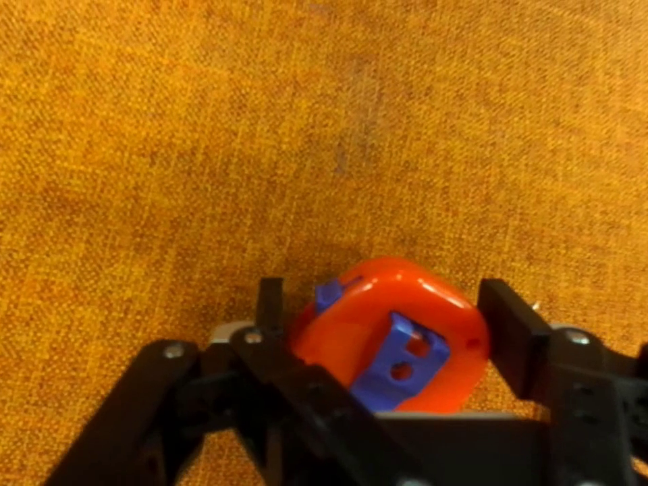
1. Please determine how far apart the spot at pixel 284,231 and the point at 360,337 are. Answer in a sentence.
Measured in 3D, the distance from the spot at pixel 284,231 to the point at 360,337 is 4.9 centimeters.
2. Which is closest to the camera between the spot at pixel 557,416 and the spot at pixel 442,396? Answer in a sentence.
Depth-wise, of the spot at pixel 557,416 and the spot at pixel 442,396, the nearer is the spot at pixel 557,416.
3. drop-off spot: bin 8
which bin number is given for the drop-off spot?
bin 8
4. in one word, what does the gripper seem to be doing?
grasping
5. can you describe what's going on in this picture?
a black robotic gripper is at the bottom of the view, with a shiny orange-red plastic object between its fingers. the object has blue parts on it, including one with holes. behind it is a woven, mustard-orange fabric surface that's mostly empty.
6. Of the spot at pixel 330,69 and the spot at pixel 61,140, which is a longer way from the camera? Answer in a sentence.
Ranking the spot at pixel 330,69 and the spot at pixel 61,140 by depth, the farther comes out as the spot at pixel 330,69.
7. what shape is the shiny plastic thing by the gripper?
it's roughly oval with rounded edges.
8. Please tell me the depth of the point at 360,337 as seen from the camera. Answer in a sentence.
Seen from the camera, the point at 360,337 lies at a depth of 14.6 centimeters.
